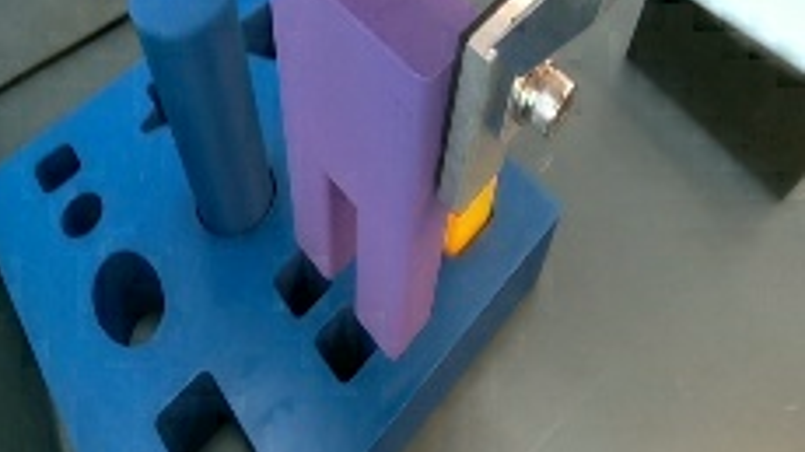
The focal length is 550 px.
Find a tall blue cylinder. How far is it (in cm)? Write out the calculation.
Pixel: (183, 15)
Endpoints: (161, 107), (248, 78)
Size in pixels = sqrt((248 - 161)^2 + (107 - 78)^2) = 92 px
True size ≈ 3.7 cm
Depth = focal length * true size / size in pixels = 550 * 3.7 / 92 = 22.1 cm
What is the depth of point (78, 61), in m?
0.420
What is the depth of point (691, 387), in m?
0.285
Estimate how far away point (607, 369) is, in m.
0.291
